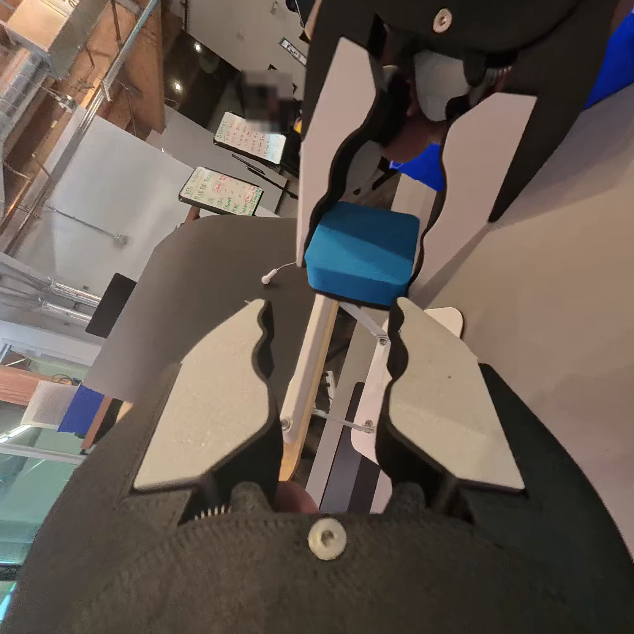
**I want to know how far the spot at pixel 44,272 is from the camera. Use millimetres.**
about 3726 mm

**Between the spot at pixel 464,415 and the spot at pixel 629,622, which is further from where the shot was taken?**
the spot at pixel 464,415

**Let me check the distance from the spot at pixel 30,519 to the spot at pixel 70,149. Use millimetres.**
about 4870 mm

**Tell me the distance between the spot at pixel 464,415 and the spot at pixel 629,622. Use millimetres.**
about 38 mm

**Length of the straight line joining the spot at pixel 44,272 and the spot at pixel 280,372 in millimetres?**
about 4632 mm

